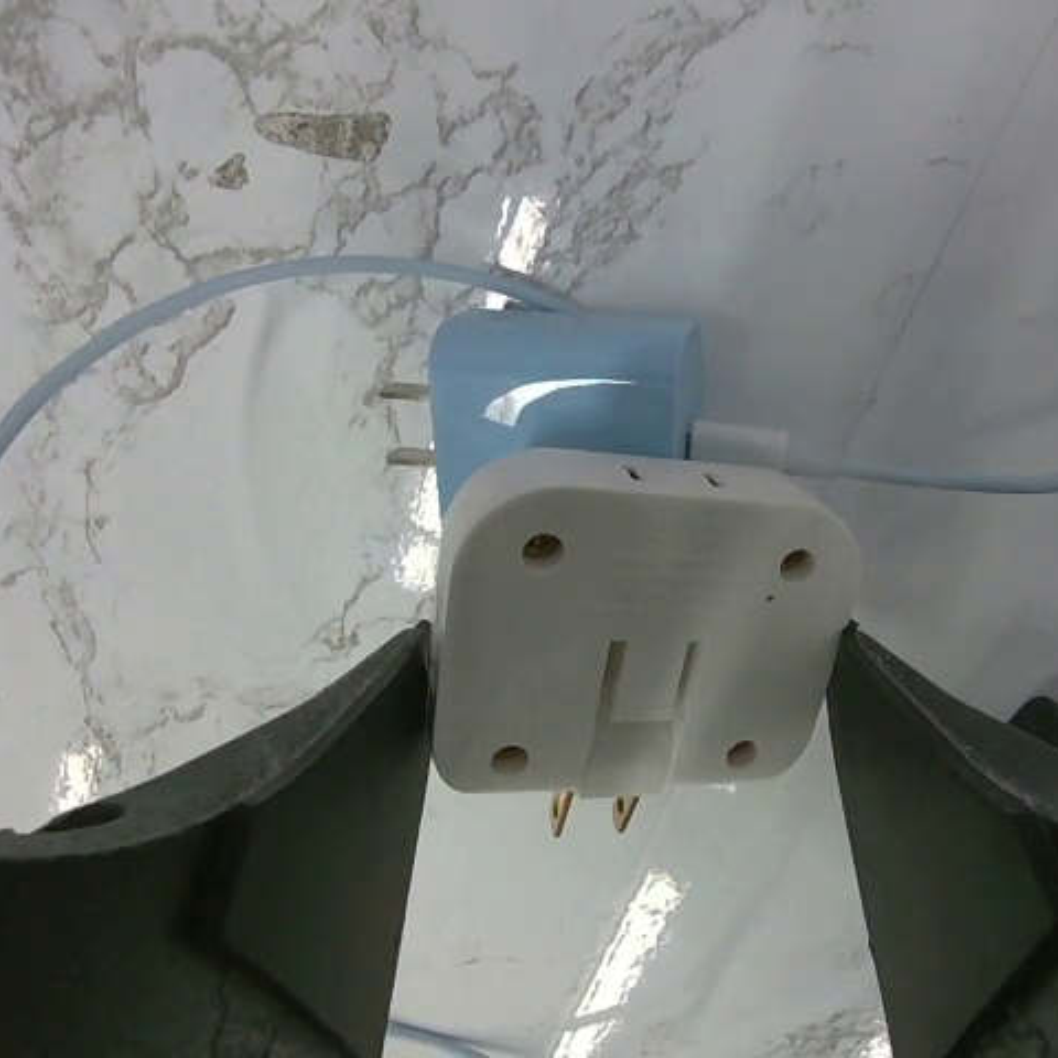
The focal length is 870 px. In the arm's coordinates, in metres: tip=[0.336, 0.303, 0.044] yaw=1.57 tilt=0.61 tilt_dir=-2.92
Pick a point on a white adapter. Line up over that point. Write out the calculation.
White adapter: pixel (644, 618)
Where the gripper would land: (633, 651)
Offset right in the picture ~ 0.004 m
Offset up in the picture ~ 0.014 m
Picture right, in the arm's axes = (cos(yaw), sin(yaw)) = (cos(1.57), sin(1.57)) = (0.001, 1.000)
Picture up, in the arm's axes = (-sin(yaw), cos(yaw)) = (-1.000, 0.001)
Move = offset right * picture right + offset up * picture up = 0.004 * (0.001, 1.000) + 0.014 * (-1.000, 0.001) = (-0.014, 0.004) m
Goal = tip + move = (0.336, 0.303) + (-0.014, 0.004) = (0.322, 0.307) m
Distance to move = sqrt((-0.014)**2 + 0.004**2) = 0.015 m
Lined up to begin with (within 0.02 m)? 0.015 < 0.02, so yes
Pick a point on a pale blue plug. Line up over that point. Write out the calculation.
Pale blue plug: pixel (571, 389)
Where the gripper would land: (633, 651)
Offset right in the picture ~ -0.009 m
Offset up in the picture ~ 0.046 m
Picture right, in the arm's axes = (cos(yaw), sin(yaw)) = (cos(1.57), sin(1.57)) = (0.001, 1.000)
Picture up, in the arm's axes = (-sin(yaw), cos(yaw)) = (-1.000, 0.001)
Move = offset right * picture right + offset up * picture up = -0.009 * (0.001, 1.000) + 0.046 * (-1.000, 0.001) = (-0.046, -0.009) m
Goal = tip + move = (0.336, 0.303) + (-0.046, -0.009) = (0.290, 0.294) m
Distance to move = sqrt((-0.046)**2 + (-0.009)**2) = 0.047 m
Lined up to begin with (within 0.02 m)? 0.047 >= 0.02, so no
